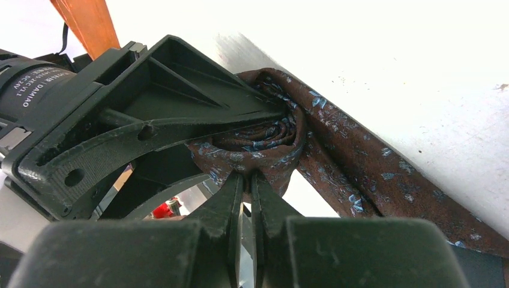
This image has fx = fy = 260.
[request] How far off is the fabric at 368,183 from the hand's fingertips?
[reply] Around 2.5 in to the fabric at 368,183.
